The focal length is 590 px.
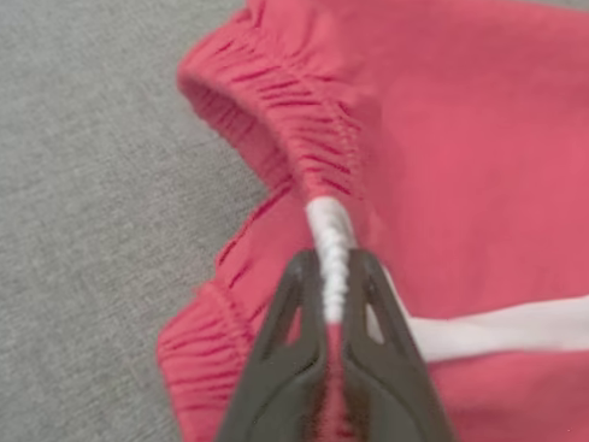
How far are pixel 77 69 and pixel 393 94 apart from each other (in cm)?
10.2

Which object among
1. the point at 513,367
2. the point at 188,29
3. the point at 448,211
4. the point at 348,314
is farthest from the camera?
the point at 188,29

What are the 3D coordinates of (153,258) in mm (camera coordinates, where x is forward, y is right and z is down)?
(153, -36, 10)

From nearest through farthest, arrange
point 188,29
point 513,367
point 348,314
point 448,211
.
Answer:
point 348,314 → point 513,367 → point 448,211 → point 188,29

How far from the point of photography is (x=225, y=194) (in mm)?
168

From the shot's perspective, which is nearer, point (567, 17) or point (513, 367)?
point (513, 367)

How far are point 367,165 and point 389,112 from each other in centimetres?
2.2

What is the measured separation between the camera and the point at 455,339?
120 mm

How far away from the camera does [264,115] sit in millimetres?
117

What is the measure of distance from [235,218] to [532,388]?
8.7cm

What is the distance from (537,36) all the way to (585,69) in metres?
0.017

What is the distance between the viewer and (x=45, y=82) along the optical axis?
0.181 meters

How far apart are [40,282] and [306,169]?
7.6 cm

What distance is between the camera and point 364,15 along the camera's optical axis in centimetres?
14.3

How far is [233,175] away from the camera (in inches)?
6.78

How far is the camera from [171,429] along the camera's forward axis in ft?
0.432

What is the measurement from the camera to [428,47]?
14.8cm

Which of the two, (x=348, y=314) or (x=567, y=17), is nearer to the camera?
(x=348, y=314)

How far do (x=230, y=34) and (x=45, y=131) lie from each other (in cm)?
7.0

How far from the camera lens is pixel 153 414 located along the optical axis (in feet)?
0.435

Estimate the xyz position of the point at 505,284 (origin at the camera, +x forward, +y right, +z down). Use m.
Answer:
(0.134, 0.049, 0.015)

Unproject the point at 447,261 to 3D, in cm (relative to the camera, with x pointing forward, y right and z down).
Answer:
(13.3, 3.5, 0.9)

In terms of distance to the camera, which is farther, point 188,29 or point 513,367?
point 188,29
